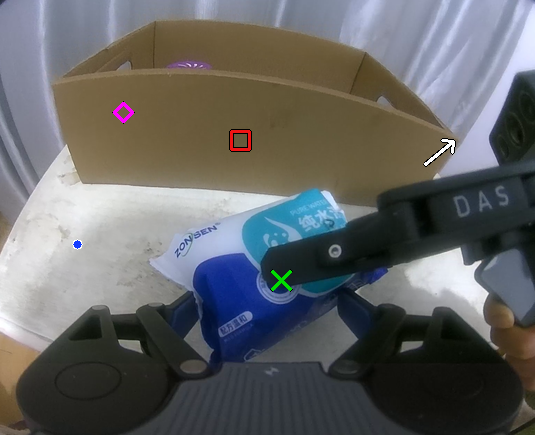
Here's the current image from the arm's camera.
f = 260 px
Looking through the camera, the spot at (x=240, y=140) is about 21.8 cm away.
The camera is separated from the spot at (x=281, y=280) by 11.5 cm.
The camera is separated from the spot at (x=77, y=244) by 20.0 cm.
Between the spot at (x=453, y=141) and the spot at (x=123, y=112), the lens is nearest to the spot at (x=123, y=112).
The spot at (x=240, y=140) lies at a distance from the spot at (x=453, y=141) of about 22.1 cm.
